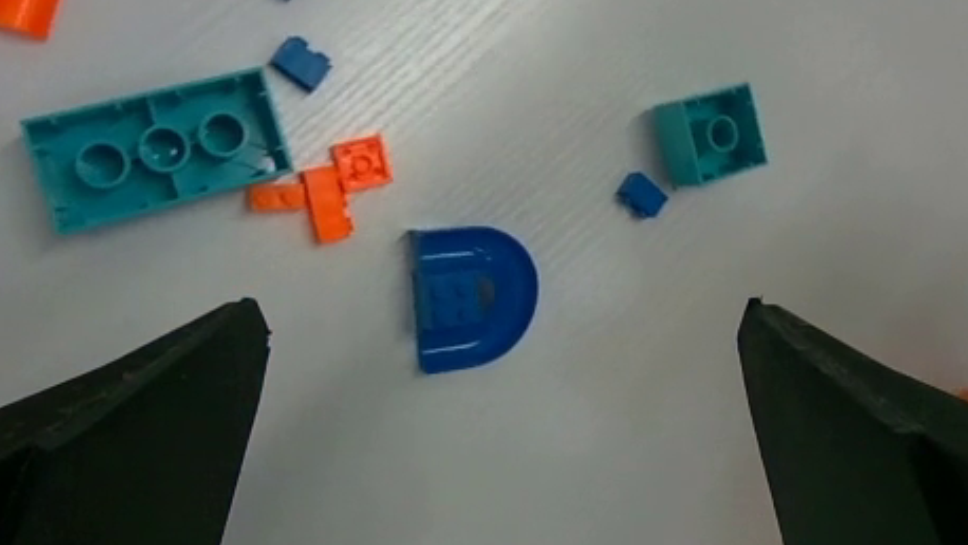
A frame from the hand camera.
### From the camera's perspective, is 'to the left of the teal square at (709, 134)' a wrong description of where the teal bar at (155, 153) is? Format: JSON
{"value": "no"}

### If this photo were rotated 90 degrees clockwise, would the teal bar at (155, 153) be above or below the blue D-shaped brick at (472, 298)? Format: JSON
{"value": "above"}

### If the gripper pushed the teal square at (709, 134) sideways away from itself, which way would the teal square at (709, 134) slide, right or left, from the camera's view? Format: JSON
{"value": "right"}

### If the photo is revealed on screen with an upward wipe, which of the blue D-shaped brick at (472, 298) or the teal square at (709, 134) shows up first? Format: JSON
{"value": "the blue D-shaped brick"}

